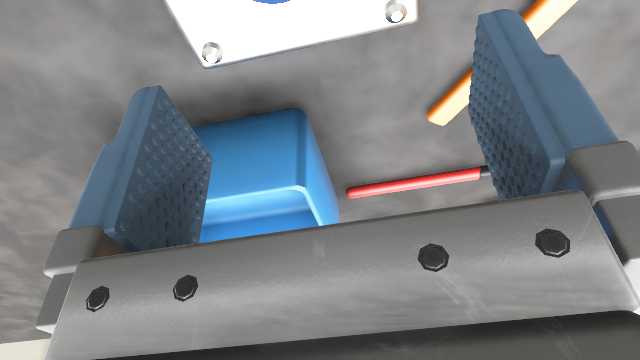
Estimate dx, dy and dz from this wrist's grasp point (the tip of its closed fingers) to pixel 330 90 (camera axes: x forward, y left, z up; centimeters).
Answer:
(15.1, -0.7, 3.7)

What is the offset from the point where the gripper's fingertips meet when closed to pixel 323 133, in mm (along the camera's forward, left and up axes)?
(187, -2, 11)

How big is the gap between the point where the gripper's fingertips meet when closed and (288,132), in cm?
14.7

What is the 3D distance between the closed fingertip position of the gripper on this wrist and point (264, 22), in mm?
118

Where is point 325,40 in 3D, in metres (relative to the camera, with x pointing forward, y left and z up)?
(0.233, -0.003, 0.084)

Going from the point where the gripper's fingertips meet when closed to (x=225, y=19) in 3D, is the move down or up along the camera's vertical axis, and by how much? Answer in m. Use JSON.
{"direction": "up", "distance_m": 0.064}

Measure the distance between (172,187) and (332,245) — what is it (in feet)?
0.23

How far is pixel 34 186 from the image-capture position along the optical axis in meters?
0.36

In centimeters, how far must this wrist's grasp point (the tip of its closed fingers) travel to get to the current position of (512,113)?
5.9

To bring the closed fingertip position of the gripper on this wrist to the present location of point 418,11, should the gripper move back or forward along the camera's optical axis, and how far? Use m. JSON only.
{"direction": "forward", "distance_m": 0.093}

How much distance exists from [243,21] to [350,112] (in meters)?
0.11

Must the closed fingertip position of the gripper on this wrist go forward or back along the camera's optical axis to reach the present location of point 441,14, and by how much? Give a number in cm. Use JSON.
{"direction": "forward", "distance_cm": 10.6}

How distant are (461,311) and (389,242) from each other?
0.01m

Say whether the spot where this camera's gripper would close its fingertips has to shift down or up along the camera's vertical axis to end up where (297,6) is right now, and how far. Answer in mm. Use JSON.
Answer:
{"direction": "up", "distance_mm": 69}

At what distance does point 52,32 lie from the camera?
0.776 feet

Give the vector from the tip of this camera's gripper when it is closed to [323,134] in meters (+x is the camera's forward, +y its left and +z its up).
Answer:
(0.188, -0.002, 0.010)

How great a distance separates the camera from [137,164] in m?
0.10

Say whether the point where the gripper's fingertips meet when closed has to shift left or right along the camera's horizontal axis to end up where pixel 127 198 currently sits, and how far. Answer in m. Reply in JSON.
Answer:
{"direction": "left", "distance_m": 0.049}

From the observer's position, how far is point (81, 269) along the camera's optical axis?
7.7cm

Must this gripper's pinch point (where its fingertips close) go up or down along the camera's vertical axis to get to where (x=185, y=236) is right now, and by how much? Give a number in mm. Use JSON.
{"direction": "down", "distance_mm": 44}
